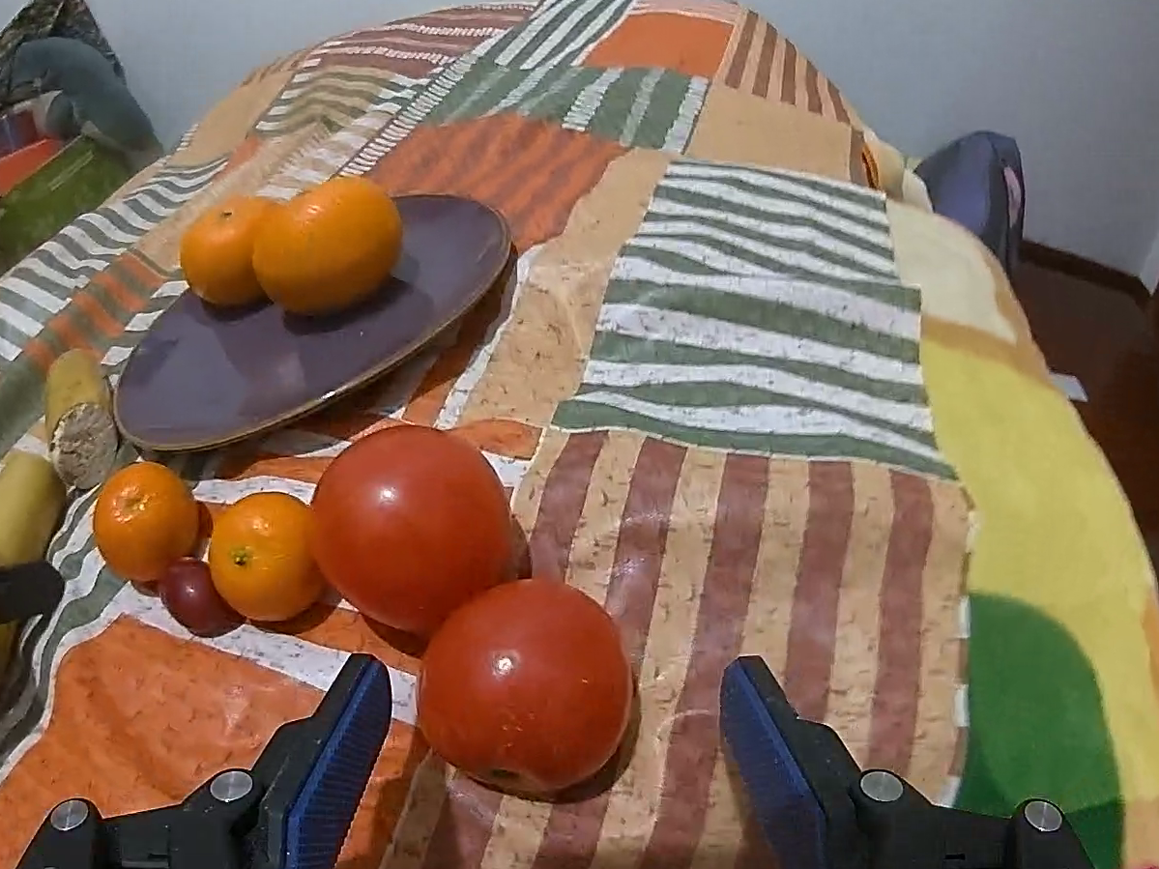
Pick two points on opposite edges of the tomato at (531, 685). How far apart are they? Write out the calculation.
Actual size ≈ 4.3 cm
Endpoints: (421, 666), (629, 703)
Size in the image = sqrt((629 - 421)^2 + (703 - 666)^2) = 211 px
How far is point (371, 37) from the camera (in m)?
0.448
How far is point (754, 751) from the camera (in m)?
0.092
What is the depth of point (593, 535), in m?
0.156
